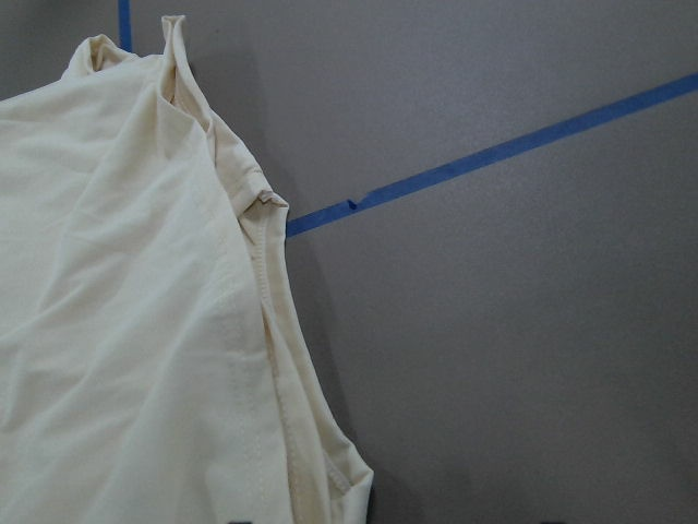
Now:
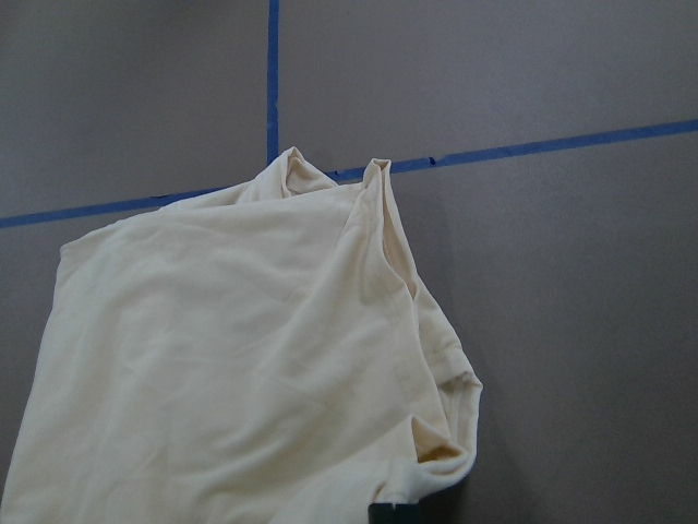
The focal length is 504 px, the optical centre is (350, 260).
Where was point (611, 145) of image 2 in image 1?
[590, 131]
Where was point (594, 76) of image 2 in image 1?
[545, 42]
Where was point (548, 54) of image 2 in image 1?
[476, 25]
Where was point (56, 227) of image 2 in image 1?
out of view
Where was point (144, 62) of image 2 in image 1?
out of view
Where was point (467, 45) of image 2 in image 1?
[370, 37]
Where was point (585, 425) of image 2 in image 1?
out of view
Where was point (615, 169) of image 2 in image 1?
[604, 164]
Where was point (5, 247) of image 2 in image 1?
out of view
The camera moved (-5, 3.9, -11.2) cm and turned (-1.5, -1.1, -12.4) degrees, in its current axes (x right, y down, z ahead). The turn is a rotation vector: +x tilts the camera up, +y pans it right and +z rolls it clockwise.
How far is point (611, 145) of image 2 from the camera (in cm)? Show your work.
Match in image 1: (590, 131)
Lens distortion: small
With the camera's turn undone = (590, 131) rotated by (1.5, 1.1, 12.4) degrees = (627, 172)
Shift in y = 172 - 145 = 27 px
Pixels from centre = 172 - 260 = -88 px
Depth = (focal length * move down - pixels from centre * move ahead) / shift = (504 * 3.9 - (-88) * (-11.2)) / 27 = (1965.6 - 985.6) / 27 = 980 / 27 = 36.3 cm
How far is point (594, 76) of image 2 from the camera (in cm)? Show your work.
Match in image 1: (545, 42)
Lens distortion: small
With the camera's turn undone = (545, 42) rotated by (1.5, 1.1, 12.4) degrees = (603, 73)
Shift in x = 603 - 594 = 9 px, too small to triangulate
Depth: about 39.9 cm
